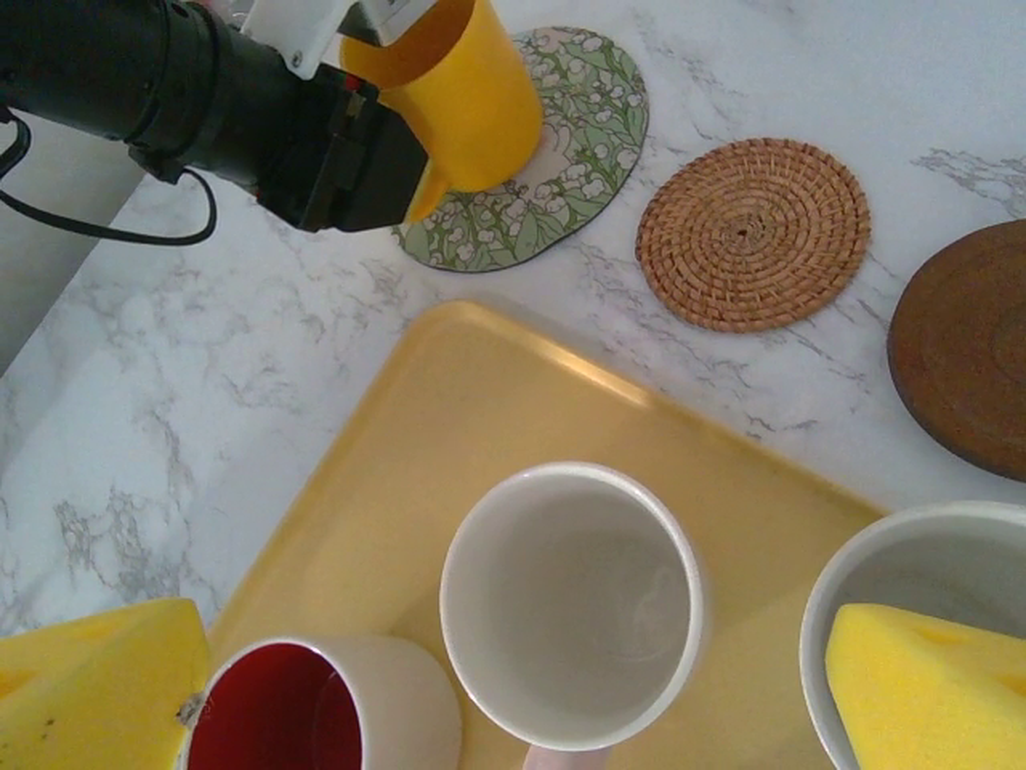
- If objects are stored in an array ordered by image column, with index 0 at the left, which gets the last index: the red-lined cup at (305,706) or the white cup at (569,602)?
= the white cup
- Looking at a transparency of this image from its reverse side, is the woven coaster at (754,233) to the right or left?
= left
- Sorting the image centre and the woven coaster at (754,233) by x descending, which comes first, the object or the centre?
= the object
- If a strip of tape covers one side edge of the picture far enough to hide the white cup at (569,602) but not the red-lined cup at (305,706), which edge is it on: left or right?
= right
